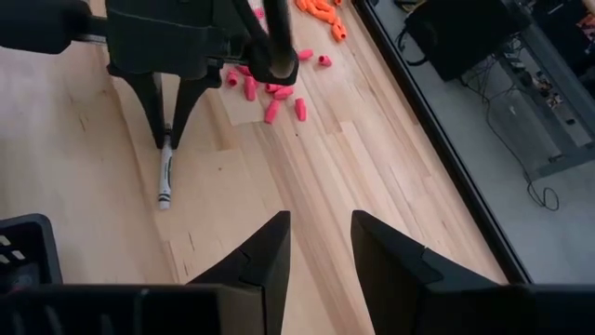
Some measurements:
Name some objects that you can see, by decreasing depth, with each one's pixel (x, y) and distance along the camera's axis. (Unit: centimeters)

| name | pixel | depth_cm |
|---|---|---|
| black cable | [540, 199] | 221.4 |
| pink eraser cap | [300, 109] | 34.9 |
| pink eraser cap | [271, 113] | 32.8 |
| black plastic basket | [28, 254] | 18.1 |

